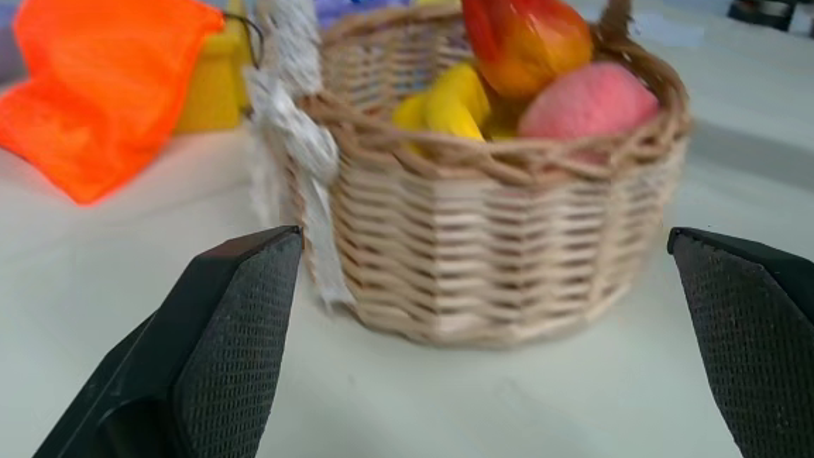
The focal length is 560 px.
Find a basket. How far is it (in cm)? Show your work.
Position in the image: (504, 243)
Opposite edges: (280, 185), (681, 165)
Size in pixels = √((681 - 280)² + (185 - 165)²) = 401 px
Real size ≈ 17.1 cm
Depth = focal length × real size / size in pixels = 560 × 17.1 / 401 = 23.9 cm
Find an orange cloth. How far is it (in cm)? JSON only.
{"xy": [109, 35], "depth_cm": 36.8}
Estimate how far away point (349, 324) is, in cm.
26.0
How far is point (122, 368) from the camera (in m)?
0.061
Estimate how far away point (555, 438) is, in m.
0.210
